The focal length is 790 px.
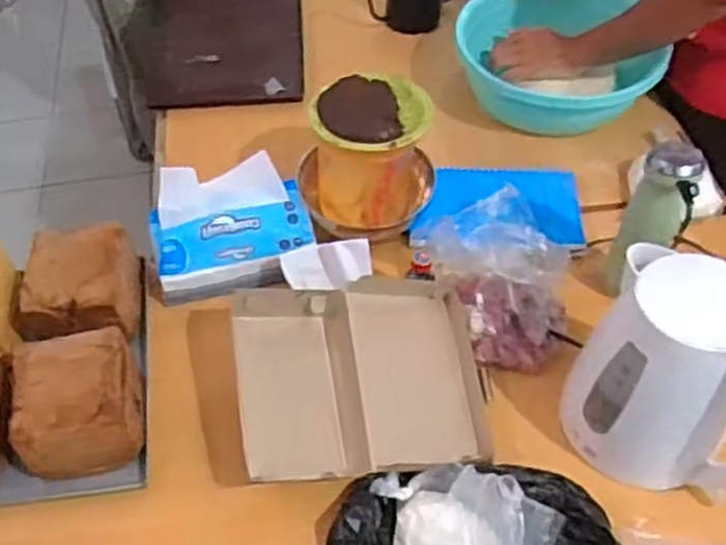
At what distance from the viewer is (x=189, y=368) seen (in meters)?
0.870

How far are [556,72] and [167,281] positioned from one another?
591 millimetres

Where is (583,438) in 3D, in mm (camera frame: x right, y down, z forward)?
(213, 161, 797)

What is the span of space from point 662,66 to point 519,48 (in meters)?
0.179

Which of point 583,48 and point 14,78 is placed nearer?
point 583,48

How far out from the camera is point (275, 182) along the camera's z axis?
907 mm

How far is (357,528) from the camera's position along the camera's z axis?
28.90 inches

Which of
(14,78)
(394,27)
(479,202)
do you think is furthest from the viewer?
(14,78)

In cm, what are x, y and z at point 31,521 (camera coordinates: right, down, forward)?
(-32.9, 24.8, 76.0)

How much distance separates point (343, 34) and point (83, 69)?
1.369 meters

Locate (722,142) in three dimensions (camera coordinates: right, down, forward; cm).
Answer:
(46.1, -16.9, 106.9)

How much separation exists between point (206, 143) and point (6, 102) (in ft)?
4.446

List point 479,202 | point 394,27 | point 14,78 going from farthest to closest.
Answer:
point 14,78 > point 394,27 > point 479,202

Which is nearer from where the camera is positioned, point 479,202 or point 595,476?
point 595,476

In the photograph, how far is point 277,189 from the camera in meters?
0.905

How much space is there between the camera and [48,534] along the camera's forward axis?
0.753m

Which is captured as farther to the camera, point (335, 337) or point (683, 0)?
point (683, 0)

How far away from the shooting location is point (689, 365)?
0.674m

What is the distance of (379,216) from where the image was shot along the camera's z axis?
3.127 ft

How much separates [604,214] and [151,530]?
24.50 inches

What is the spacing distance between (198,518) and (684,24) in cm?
79.4

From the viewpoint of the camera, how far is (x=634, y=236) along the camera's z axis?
827 millimetres

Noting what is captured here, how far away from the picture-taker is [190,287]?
884mm
